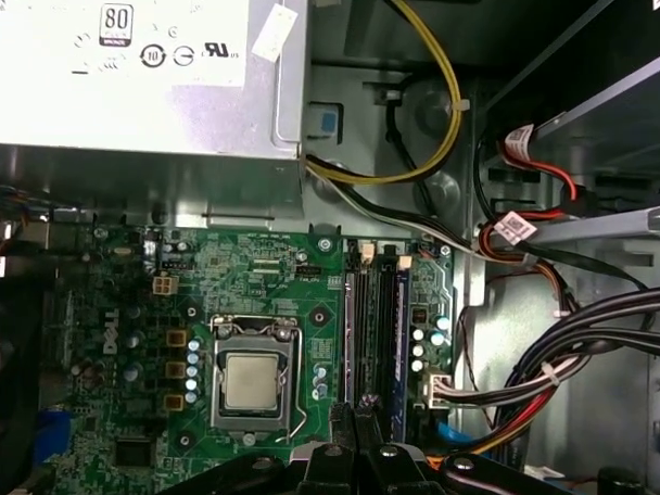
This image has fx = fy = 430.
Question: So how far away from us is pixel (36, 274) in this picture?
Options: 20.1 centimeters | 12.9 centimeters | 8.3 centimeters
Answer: 20.1 centimeters

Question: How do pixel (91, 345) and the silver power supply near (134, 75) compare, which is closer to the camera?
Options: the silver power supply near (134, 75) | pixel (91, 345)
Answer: the silver power supply near (134, 75)

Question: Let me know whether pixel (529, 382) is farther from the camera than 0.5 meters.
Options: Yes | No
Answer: No

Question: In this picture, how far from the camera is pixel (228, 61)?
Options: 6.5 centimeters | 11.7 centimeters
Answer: 11.7 centimeters

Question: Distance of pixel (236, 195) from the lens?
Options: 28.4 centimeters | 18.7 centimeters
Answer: 18.7 centimeters

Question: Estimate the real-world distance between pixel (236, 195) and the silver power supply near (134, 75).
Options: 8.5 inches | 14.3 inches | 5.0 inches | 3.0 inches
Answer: 3.0 inches

